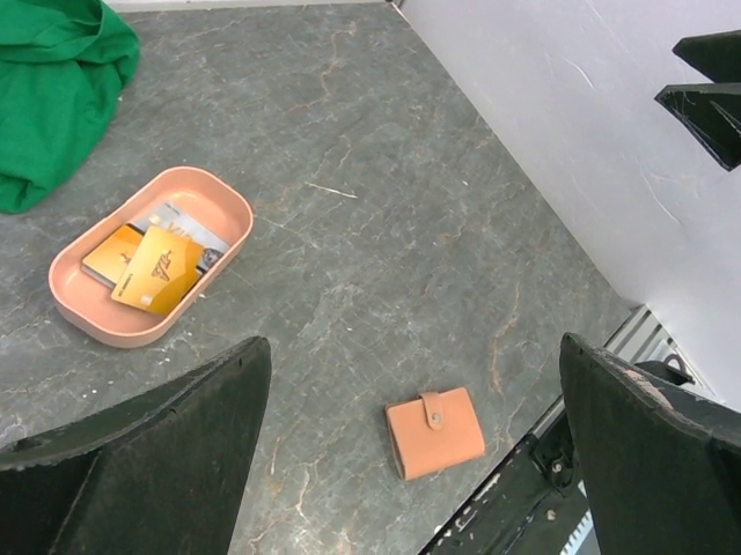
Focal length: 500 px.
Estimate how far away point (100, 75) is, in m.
0.510
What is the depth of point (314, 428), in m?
0.491
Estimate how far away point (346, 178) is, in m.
0.660
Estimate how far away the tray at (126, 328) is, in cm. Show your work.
Physical size ≈ 19.5 cm
Edges: (78, 326), (222, 182)
Apparent size = √((222 - 78)² + (326 - 182)²) = 204 px
Distance from the camera = focal length · physical size / apparent size = 500 · 19.5 / 204 = 47.8 cm
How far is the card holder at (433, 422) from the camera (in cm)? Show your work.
Physical size ≈ 7.8 cm
Edges: (421, 395), (445, 467)
Apparent size = √((445 - 421)² + (467 - 395)²) = 76 px
Distance from the camera = focal length · physical size / apparent size = 500 · 7.8 / 76 = 51.3 cm
